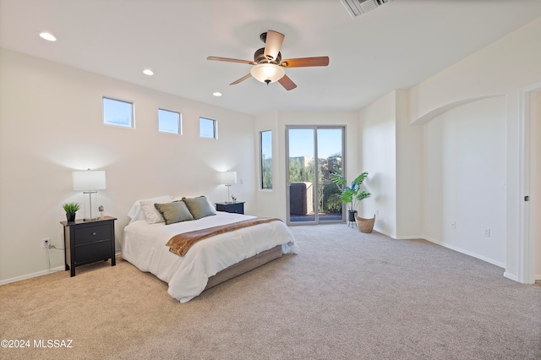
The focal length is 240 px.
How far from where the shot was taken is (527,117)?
2734 mm

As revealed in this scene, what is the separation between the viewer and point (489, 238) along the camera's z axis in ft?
11.4

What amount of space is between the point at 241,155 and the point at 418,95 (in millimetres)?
3925

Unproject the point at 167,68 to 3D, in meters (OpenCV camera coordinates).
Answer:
(-1.50, -1.63, 3.58)

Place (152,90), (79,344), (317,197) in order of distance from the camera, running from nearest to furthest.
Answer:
1. (79,344)
2. (152,90)
3. (317,197)

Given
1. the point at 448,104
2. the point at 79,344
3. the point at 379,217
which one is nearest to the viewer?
the point at 79,344

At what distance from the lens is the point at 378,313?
2234mm

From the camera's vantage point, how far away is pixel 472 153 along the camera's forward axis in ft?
12.2

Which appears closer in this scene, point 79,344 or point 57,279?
point 79,344

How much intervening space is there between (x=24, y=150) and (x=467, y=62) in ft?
19.7

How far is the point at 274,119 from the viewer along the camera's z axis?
613cm

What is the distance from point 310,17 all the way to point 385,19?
767mm

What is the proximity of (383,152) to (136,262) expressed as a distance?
489 centimetres

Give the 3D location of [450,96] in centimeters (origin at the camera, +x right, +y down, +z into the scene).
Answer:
(272, -126, 368)

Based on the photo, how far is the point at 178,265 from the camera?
2678 millimetres

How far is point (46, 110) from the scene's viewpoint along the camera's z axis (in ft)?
10.8

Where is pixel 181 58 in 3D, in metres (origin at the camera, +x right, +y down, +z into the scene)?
(-1.19, -1.62, 3.26)

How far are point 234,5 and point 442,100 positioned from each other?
3451 mm

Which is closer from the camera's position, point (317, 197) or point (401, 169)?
point (401, 169)

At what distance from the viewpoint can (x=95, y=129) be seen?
3750 mm

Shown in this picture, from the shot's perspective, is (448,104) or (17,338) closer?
(17,338)

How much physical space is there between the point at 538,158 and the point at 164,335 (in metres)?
4.33

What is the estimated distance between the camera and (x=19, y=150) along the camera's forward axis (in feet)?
10.1
